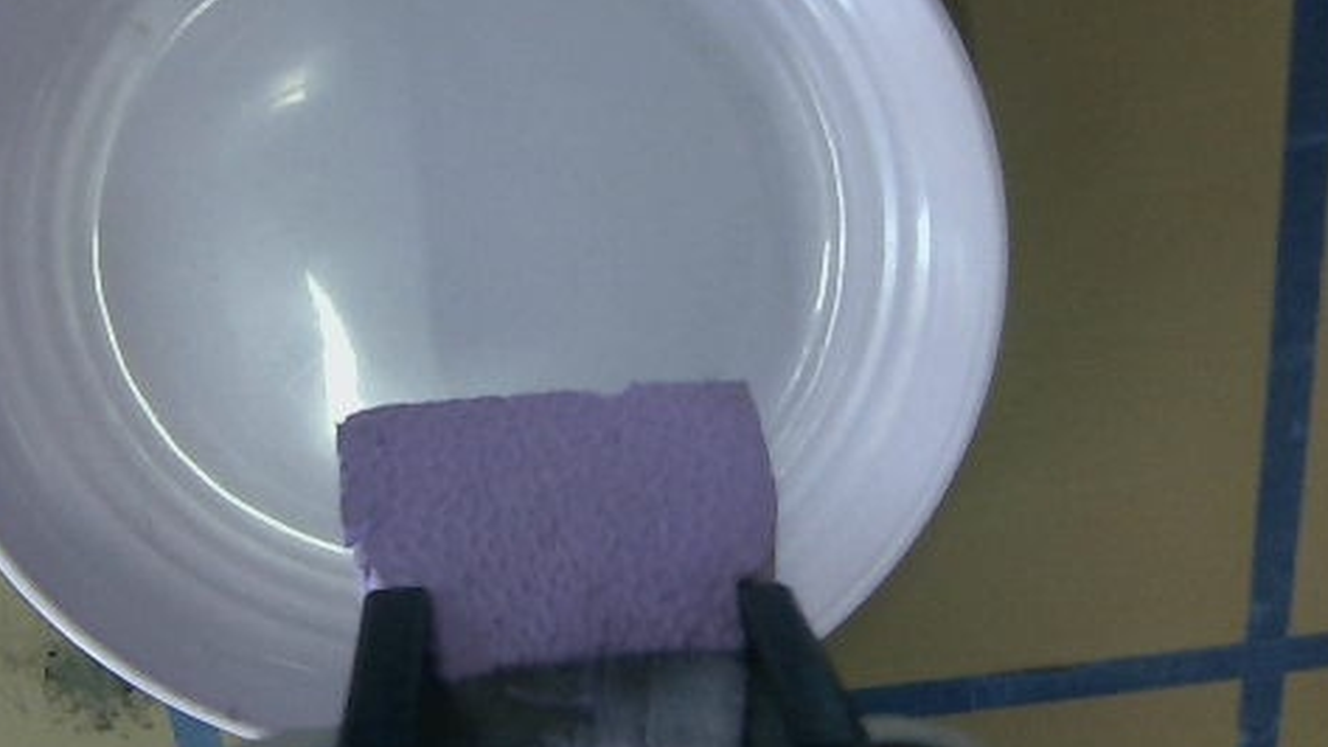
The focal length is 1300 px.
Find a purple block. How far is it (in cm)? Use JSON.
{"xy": [574, 526], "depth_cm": 16.2}
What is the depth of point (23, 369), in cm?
24.4
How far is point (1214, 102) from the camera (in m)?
0.249
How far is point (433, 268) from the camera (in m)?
0.251
